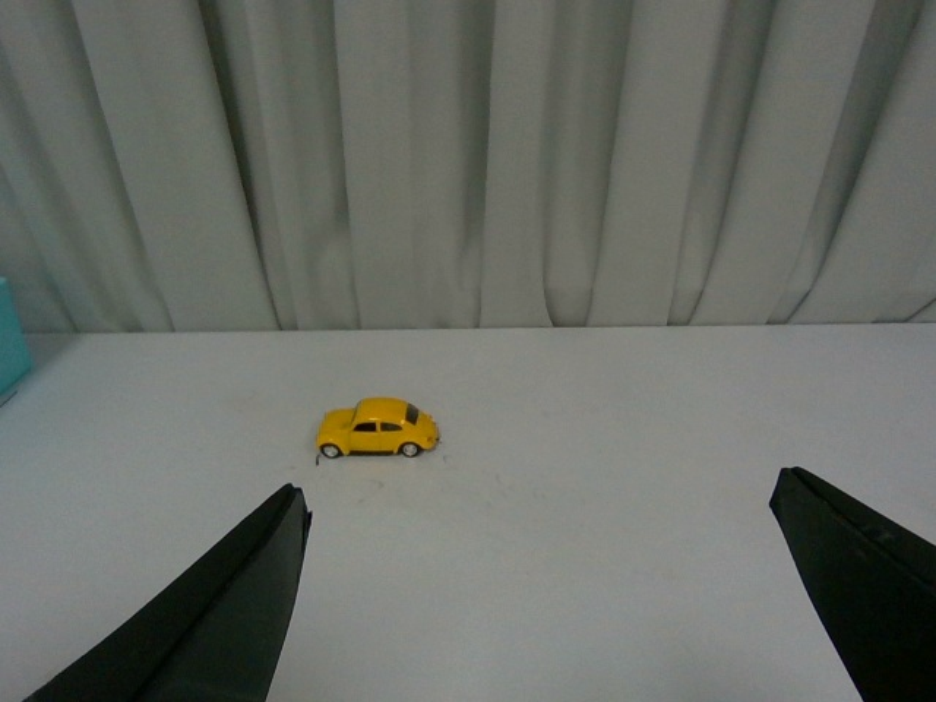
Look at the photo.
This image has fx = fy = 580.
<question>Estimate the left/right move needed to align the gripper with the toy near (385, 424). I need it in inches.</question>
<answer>3.0 left</answer>
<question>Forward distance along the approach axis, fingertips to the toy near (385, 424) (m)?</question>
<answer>0.304</answer>
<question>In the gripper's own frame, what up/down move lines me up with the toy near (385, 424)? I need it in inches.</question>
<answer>8.4 down</answer>
